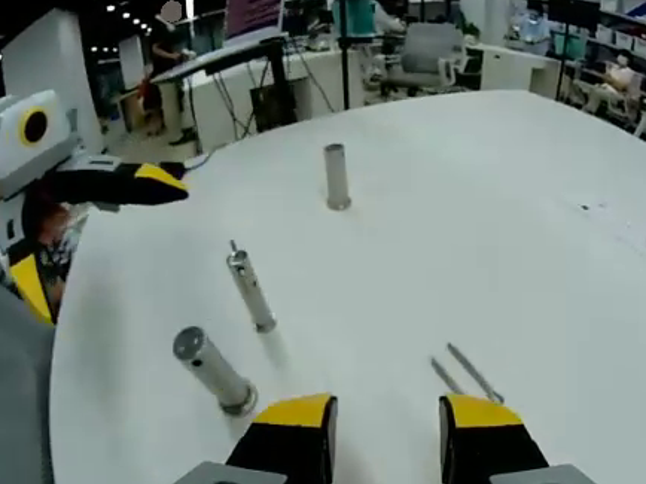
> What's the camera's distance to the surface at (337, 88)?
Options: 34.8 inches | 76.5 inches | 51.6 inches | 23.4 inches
76.5 inches
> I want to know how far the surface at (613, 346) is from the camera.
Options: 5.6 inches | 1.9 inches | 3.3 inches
5.6 inches
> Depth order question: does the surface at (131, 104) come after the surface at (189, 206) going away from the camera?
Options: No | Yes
Yes
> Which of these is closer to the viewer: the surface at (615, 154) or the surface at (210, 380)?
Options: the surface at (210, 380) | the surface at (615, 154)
the surface at (210, 380)
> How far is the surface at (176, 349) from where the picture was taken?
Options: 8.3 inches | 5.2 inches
5.2 inches
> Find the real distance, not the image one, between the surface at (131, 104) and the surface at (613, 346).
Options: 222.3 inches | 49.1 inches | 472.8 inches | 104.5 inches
222.3 inches
